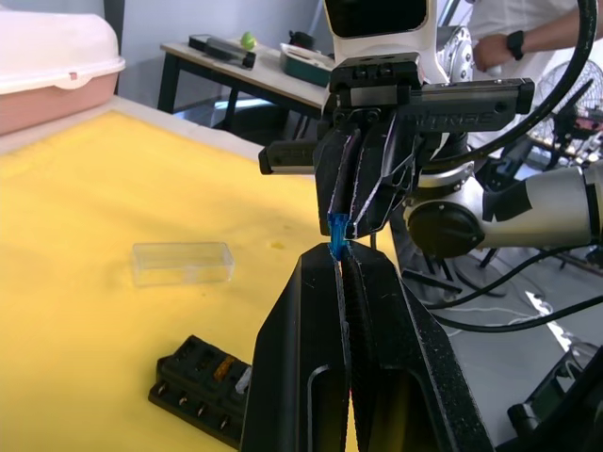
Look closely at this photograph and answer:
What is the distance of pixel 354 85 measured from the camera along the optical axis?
0.144 m

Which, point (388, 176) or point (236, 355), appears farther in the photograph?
point (236, 355)

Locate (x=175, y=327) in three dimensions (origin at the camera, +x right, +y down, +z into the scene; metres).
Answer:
(-0.101, 0.086, 0.297)

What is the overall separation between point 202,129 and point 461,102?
61.3 cm

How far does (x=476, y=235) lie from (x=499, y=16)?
3.264 feet

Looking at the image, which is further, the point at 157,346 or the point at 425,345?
the point at 157,346

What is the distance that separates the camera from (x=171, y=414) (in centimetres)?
23.9

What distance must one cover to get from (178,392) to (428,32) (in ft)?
0.818

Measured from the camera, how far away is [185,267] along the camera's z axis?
0.338 meters

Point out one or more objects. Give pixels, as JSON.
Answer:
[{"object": "clear cover", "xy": [183, 263]}]

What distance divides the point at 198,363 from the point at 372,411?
211 millimetres

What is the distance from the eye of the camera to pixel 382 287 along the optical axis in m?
0.073

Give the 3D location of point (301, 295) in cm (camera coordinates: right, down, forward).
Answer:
(0.0, 1.4, 7.0)

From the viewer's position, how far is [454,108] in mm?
145

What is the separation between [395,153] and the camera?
137mm

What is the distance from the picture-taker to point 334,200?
0.384ft

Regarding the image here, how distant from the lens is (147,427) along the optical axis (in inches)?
8.97

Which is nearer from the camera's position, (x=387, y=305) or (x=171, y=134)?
(x=387, y=305)
